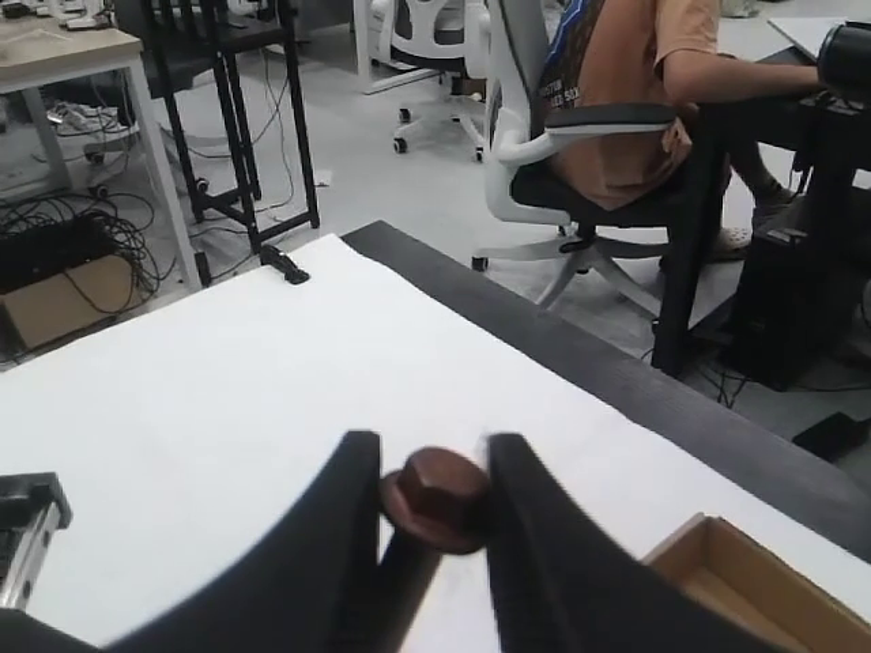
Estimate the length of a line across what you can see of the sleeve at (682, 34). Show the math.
Real size ≈ 10.7 cm
Endpoints: (656, 34), (716, 34)
Size in pixels = 716 − 656 = 60 px
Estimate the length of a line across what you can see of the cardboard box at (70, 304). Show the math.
Real size ≈ 15.5 cm
Endpoints: (59, 274), (80, 329)
Size in pixels = √((80 − 59)² + (329 − 274)²) = 59 px
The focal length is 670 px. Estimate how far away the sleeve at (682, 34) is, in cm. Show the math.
Depth = focal length × real size / size in pixels = 670 × 10.7 / 60 = 119.5 cm
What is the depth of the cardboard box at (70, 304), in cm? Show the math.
Depth = focal length × real size / size in pixels = 670 × 15.5 / 59 = 176.0 cm
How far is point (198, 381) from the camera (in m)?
0.590
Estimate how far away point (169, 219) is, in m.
1.844
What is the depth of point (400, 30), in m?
2.765
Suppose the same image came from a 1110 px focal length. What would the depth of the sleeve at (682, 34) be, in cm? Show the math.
Depth = focal length × real size / size in pixels = 1110 × 10.7 / 60 = 197.9 cm
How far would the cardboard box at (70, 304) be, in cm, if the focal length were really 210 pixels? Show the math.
Depth = focal length × real size / size in pixels = 210 × 15.5 / 59 = 55.2 cm
